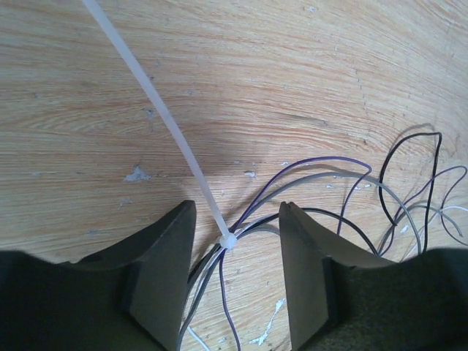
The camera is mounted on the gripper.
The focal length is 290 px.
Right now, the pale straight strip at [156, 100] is 6.3 centimetres from the gripper tips.
